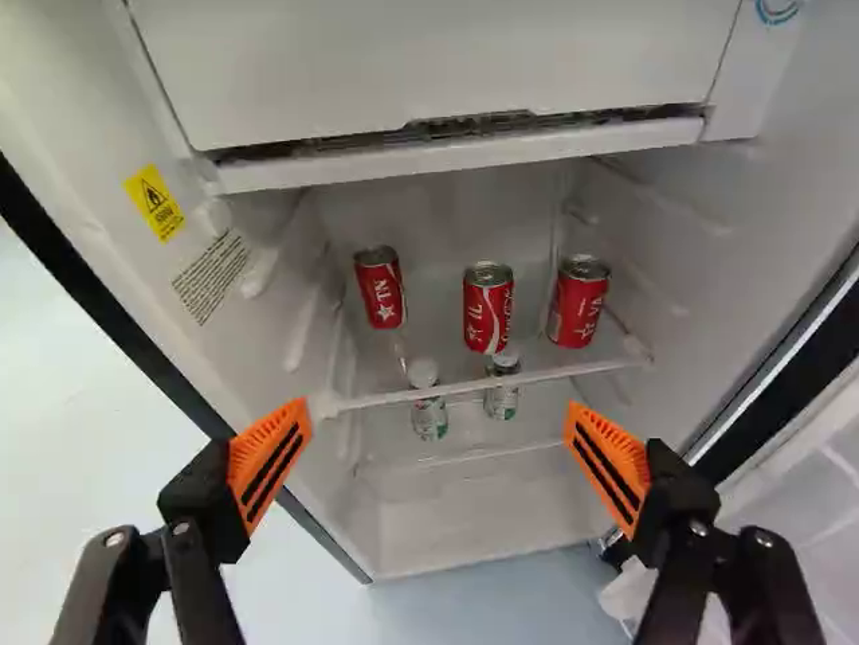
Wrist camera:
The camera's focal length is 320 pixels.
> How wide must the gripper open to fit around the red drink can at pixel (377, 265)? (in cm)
Maybe 5.3 centimetres.
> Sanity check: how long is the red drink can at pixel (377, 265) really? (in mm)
It comes to about 109 millimetres.
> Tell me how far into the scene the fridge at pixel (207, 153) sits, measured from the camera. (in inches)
It's 7.6 inches away.
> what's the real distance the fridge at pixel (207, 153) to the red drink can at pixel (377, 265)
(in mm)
Estimated: 208 millimetres.
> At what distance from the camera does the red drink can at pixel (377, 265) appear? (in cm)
The depth is 38.9 centimetres.
